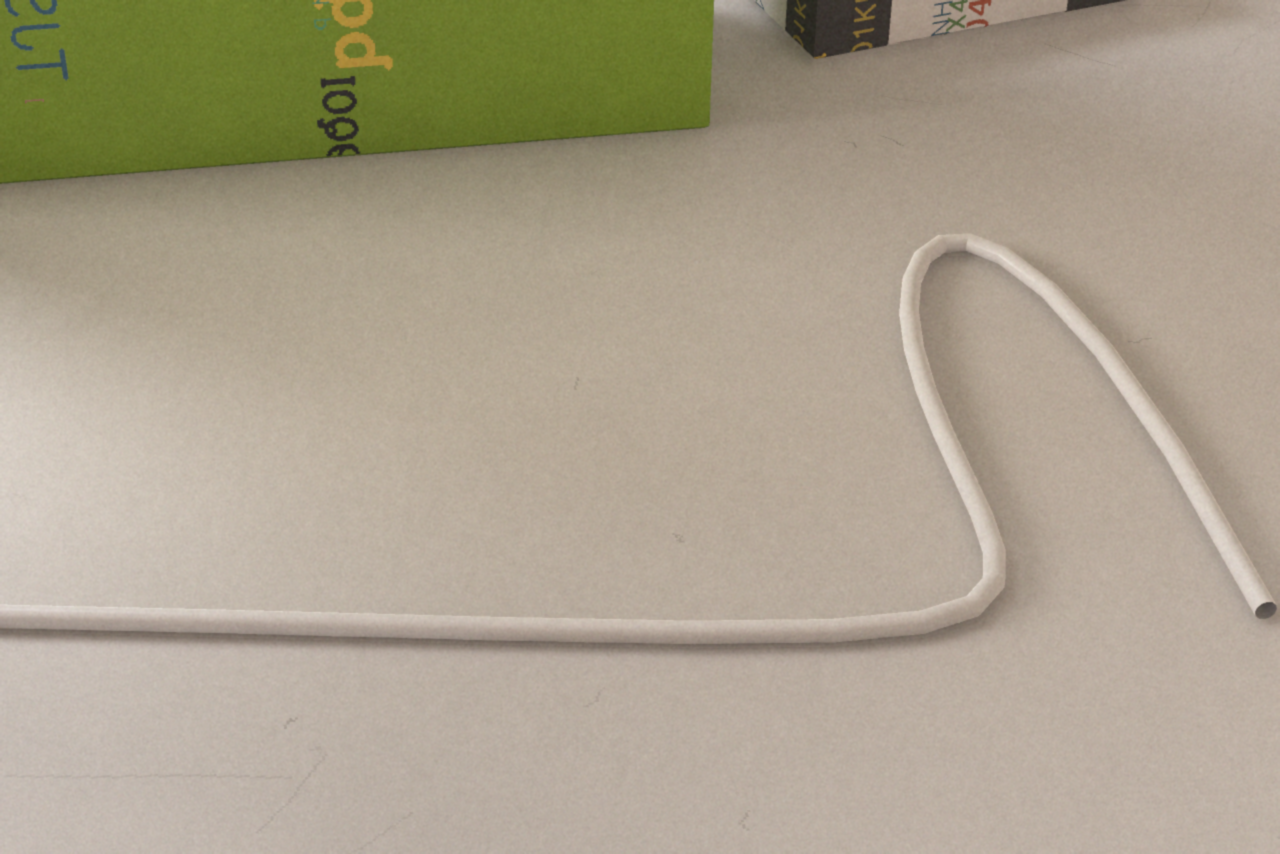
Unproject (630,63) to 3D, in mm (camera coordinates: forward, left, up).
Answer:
(422, 2, 68)

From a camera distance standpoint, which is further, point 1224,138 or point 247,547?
point 1224,138

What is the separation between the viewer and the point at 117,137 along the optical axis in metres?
0.411

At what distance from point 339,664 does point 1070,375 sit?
0.133 m

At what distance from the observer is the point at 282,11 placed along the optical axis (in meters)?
0.403

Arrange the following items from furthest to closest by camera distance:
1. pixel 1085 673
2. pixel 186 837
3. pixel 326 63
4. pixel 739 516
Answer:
pixel 326 63, pixel 739 516, pixel 1085 673, pixel 186 837

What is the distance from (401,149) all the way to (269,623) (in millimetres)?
137

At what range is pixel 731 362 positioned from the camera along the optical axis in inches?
14.57

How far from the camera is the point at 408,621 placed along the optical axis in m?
0.313

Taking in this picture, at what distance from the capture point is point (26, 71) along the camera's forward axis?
400 mm

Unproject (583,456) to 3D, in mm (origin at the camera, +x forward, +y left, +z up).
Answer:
(349, 9, -5)

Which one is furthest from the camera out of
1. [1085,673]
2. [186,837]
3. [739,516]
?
[739,516]

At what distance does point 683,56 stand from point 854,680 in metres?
0.156

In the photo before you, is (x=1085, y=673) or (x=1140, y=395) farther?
(x=1140, y=395)

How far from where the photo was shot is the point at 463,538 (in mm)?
332

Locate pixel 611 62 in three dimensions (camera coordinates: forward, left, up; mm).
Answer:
(421, 5, 68)

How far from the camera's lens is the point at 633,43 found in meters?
0.419

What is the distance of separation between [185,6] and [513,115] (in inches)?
2.52

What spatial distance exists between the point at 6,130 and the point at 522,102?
0.309ft

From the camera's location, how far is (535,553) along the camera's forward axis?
0.330m

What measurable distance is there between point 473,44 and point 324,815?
0.175 metres

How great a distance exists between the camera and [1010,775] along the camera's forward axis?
295 millimetres
